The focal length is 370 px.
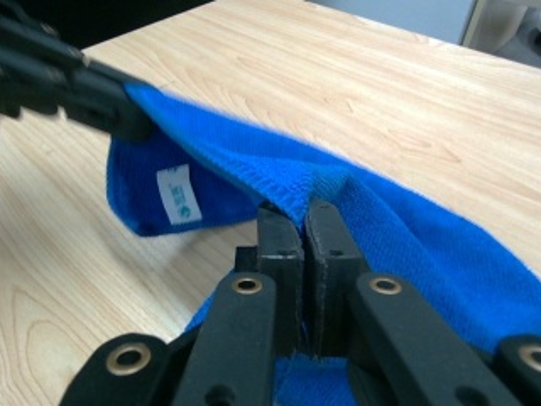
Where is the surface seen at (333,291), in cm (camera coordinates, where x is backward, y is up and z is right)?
(-7.8, -1.9, 1.3)

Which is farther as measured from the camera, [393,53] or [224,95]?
[393,53]

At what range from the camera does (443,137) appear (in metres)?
0.302

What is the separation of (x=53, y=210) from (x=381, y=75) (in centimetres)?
32.1

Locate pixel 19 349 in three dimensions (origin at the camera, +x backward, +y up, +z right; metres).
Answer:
(-0.189, -0.077, -0.133)

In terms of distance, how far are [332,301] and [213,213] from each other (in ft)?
0.509

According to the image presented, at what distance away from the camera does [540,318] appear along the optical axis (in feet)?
0.588

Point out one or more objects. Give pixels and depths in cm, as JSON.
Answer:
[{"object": "small white label", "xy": [178, 198], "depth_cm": 21.0}, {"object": "thick hem", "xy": [301, 222], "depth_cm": 9.8}]

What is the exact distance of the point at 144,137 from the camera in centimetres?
18.3

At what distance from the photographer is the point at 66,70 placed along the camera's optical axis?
0.596 ft

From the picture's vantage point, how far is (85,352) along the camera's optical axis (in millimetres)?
187

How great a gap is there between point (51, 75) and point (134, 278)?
118 millimetres

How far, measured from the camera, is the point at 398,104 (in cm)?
33.7

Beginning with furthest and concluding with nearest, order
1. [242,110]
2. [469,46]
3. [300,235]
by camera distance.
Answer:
[469,46] → [242,110] → [300,235]

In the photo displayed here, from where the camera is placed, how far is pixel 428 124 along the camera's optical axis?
314 mm

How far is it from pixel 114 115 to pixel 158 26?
0.364 meters

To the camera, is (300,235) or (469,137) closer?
(300,235)

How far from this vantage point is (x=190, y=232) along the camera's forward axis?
239 mm
